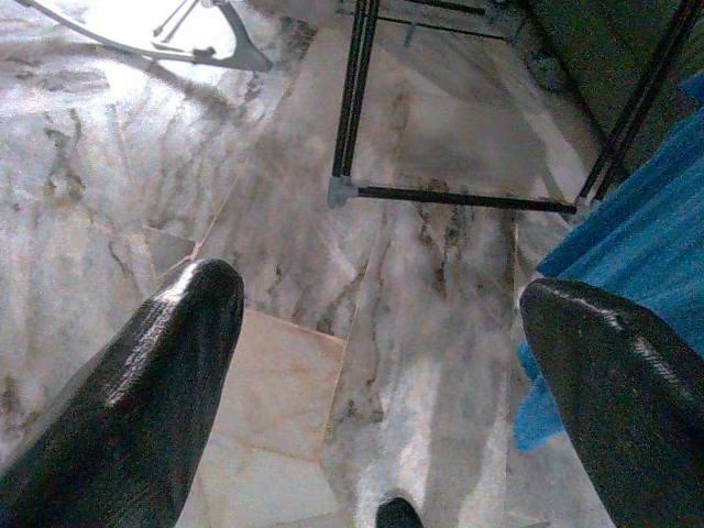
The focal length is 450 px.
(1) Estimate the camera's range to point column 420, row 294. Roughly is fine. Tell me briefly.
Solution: Depth: 89 centimetres.
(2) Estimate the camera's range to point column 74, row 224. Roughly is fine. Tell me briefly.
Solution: Depth: 79 centimetres.
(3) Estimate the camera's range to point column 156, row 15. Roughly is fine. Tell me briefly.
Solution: Depth: 110 centimetres.
